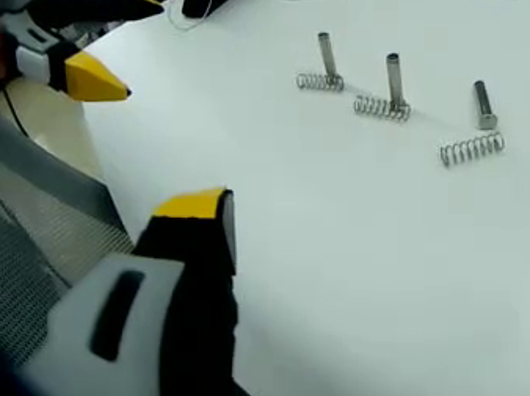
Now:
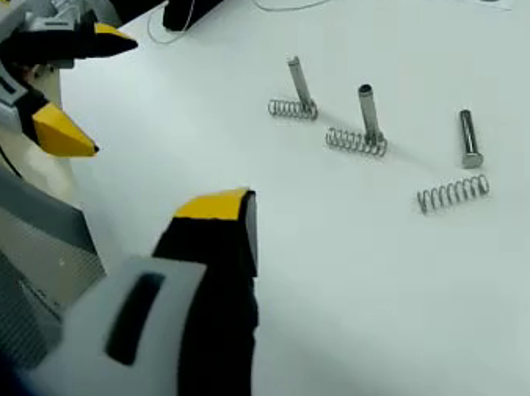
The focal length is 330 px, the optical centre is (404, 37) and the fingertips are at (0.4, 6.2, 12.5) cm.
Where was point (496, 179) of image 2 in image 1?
[510, 137]
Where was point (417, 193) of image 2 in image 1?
[440, 148]
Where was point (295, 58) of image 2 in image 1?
[324, 32]
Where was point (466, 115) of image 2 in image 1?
[480, 85]
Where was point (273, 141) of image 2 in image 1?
[300, 111]
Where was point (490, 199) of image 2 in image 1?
[505, 154]
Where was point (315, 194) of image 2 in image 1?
[344, 154]
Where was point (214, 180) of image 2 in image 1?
[238, 153]
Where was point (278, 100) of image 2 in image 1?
[305, 74]
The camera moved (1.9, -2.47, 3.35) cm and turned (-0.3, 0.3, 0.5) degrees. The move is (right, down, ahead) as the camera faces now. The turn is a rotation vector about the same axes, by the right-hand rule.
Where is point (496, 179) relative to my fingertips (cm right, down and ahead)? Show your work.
Match in image 1: (510, 137)
Lens distortion: too large to triangulate
Depth ≈ 23.2 cm
Right of the camera ≈ 7.1 cm
Down from the camera ≈ 11.0 cm
Offset = (right, down, depth) − fingertips = (7.1, 11.0, 23.2) − (0.4, 6.2, 12.5) = (6.7, 4.8, 10.7) cm
Between the fingers? no
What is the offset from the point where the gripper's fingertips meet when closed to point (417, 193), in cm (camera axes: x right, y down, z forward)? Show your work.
Match in image 1: (440, 148)
Lens distortion: too large to triangulate
Depth ≈ 22.2 cm
Right of the camera ≈ 1.0 cm
Down from the camera ≈ 11.4 cm
Offset = (right, down, depth) − fingertips = (1.0, 11.4, 22.2) − (0.4, 6.2, 12.5) = (0.6, 5.2, 9.7) cm
Between the fingers? no
